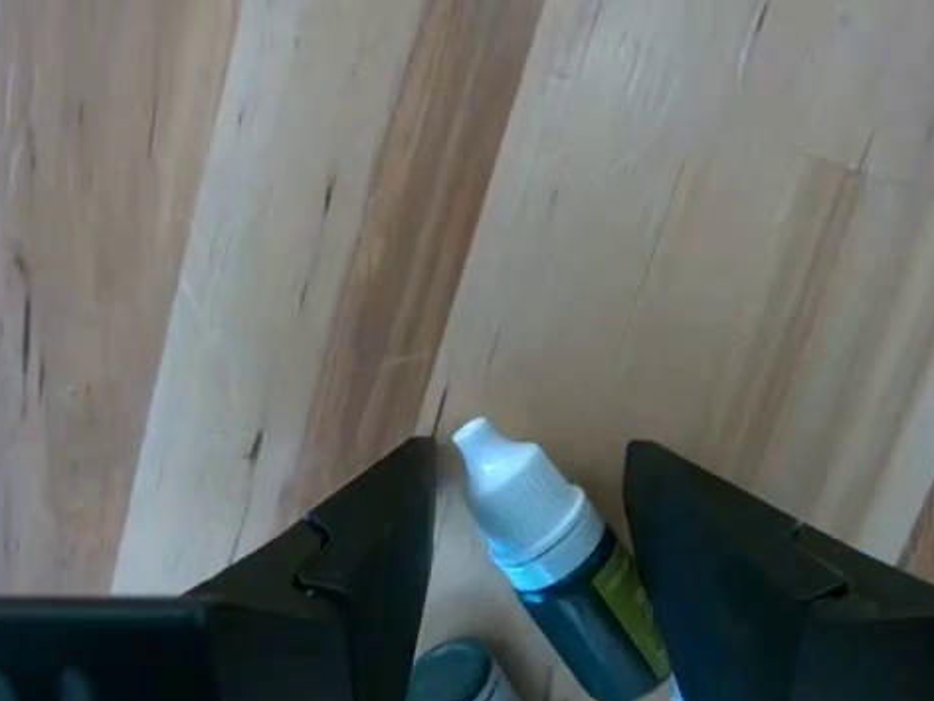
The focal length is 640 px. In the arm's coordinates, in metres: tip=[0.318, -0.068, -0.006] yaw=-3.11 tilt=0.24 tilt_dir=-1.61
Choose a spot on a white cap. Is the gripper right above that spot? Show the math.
White cap: pixel (539, 517)
Going straight down, the gripper lands at: (542, 474)
Gap right in the image: about -0.002 m
Gap up in the image: about -0.002 m
Image right, in the arm's axes = (cos(yaw), sin(yaw)) = (cos(-3.11), sin(-3.11)) = (-1.000, -0.032)
Image up, in the arm's axes = (-sin(yaw), cos(yaw)) = (0.032, -1.000)
Move = gap right * image right + gap up * image up = -0.002 * (-1.000, -0.032) + (-0.002) * (0.032, -1.000) = (0.002, 0.002) m
Goal = tip + move = (0.318, -0.068) + (0.002, 0.002) = (0.320, -0.066) m
Length of the move = sqrt(0.002^2 + 0.002^2) = 0.003 m
Lined up (within 0.02 m)? 0.003 < 0.02, so yes
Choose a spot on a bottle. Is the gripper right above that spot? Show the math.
Bottle: pixel (560, 555)
Going straight down, the gripper lands at: (542, 474)
Gap right in the image: about 0.001 m
Gap up in the image: about -0.008 m
Image right, in the arm's axes = (cos(yaw), sin(yaw)) = (cos(-3.11), sin(-3.11)) = (-1.000, -0.032)
Image up, in the arm's axes = (-sin(yaw), cos(yaw)) = (0.032, -1.000)
Move = gap right * image right + gap up * image up = 0.001 * (-1.000, -0.032) + (-0.008) * (0.032, -1.000) = (-0.001, 0.008) m
Goal = tip + move = (0.318, -0.068) + (-0.001, 0.008) = (0.317, -0.060) m
Length of the move = sqrt((-0.001)^2 + 0.008^2) = 0.008 m
Lined up (within 0.02 m)? 0.008 < 0.02, so yes
